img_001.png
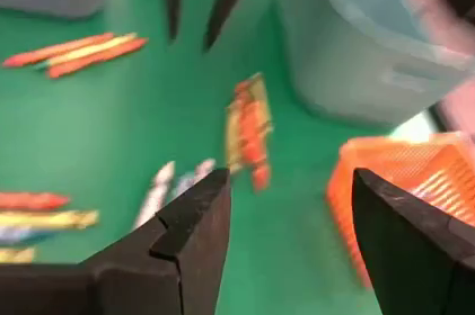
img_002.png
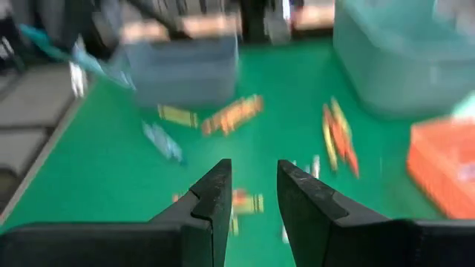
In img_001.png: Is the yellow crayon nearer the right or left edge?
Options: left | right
left

